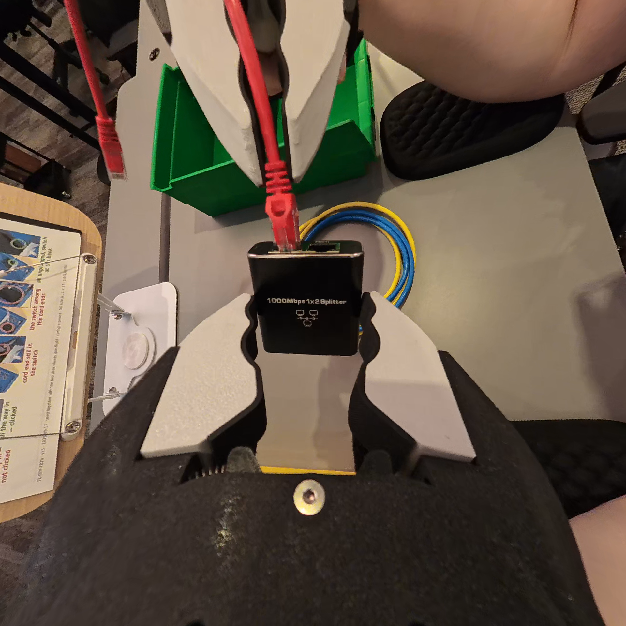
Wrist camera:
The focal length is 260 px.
please estimate depth for the spot at pixel [610, 495]
Options: 0.213 metres | 0.427 metres
-> 0.213 metres
please estimate depth for the spot at pixel [70, 342]
Options: 0.297 metres | 0.568 metres
-> 0.297 metres
please estimate depth for the spot at pixel [38, 266]
Options: 0.525 metres | 0.292 metres | 0.943 metres
-> 0.292 metres
please estimate depth for the spot at pixel [463, 71]
Options: 1.086 metres | 0.524 metres | 0.252 metres
-> 0.252 metres
